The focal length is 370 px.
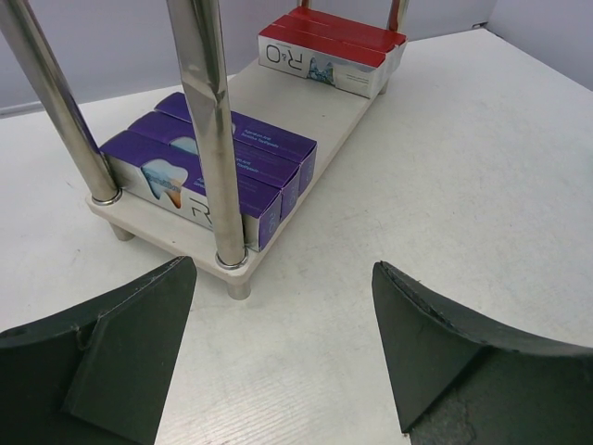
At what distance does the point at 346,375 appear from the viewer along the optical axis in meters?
0.34

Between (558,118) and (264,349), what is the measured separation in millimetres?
634

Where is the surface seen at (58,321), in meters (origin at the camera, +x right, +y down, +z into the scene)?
(-0.052, 0.021, 0.080)

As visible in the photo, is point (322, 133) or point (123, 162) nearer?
point (123, 162)

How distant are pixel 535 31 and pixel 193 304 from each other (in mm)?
914

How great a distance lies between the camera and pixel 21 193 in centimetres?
46.6

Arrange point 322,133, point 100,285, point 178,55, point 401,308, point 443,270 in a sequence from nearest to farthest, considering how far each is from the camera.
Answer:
point 401,308 < point 178,55 < point 100,285 < point 443,270 < point 322,133

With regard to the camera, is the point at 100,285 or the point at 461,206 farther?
the point at 461,206

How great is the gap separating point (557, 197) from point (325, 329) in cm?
38.7

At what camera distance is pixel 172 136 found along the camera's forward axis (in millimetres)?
369

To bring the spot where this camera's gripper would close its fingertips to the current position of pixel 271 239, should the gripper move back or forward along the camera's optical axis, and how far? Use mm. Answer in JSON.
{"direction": "forward", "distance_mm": 208}

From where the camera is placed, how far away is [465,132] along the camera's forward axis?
0.59 meters

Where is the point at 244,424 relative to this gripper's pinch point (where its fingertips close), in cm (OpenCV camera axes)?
(-3.8, 15.3, 16.1)

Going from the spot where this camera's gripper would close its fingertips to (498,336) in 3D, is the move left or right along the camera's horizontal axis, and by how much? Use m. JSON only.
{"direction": "right", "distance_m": 0.048}

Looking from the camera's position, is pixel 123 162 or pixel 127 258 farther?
pixel 127 258

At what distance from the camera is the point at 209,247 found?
0.34m

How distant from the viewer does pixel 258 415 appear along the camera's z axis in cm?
31.5

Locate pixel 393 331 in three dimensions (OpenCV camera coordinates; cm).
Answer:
(3.3, 3.5, 12.2)

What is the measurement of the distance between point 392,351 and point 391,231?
13.45 inches

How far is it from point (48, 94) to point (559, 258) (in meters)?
0.55

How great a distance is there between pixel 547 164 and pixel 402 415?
576 millimetres

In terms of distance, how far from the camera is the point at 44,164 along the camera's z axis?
1.641 feet

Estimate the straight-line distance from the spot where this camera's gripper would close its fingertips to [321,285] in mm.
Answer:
256

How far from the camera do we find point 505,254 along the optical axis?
0.43m

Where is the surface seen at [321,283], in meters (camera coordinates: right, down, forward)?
(0.029, 0.062, 0.401)

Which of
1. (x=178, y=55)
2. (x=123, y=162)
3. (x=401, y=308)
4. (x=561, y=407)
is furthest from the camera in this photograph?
(x=123, y=162)

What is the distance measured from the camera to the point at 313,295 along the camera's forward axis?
0.39m
